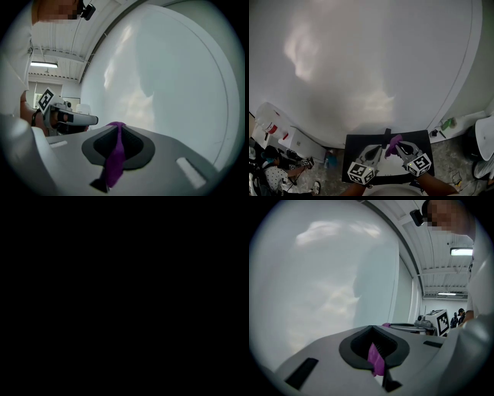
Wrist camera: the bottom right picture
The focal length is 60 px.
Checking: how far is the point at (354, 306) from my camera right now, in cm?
I'd estimate 34.2 cm.
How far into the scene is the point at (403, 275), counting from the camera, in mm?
Around 1333 mm.
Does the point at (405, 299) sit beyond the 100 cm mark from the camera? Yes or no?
yes
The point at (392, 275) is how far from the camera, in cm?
About 61.0 cm.
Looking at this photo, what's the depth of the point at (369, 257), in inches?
Depth: 15.8 in.
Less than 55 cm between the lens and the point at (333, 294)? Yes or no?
yes
